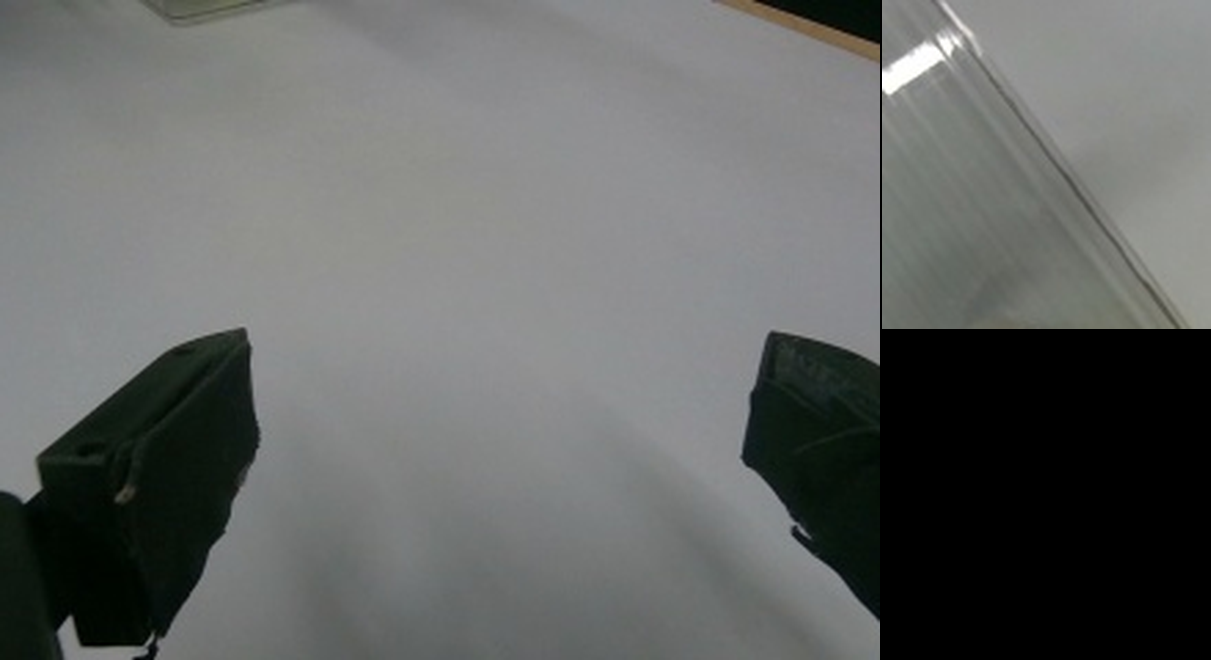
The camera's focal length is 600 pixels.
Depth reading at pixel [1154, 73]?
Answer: About 20.2 centimetres
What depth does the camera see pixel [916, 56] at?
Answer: About 20.3 centimetres
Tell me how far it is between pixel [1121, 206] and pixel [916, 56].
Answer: About 8.3 centimetres
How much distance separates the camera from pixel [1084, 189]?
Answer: About 19.9 centimetres
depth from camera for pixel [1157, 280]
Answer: About 19.6 centimetres
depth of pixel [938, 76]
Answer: About 20.2 centimetres
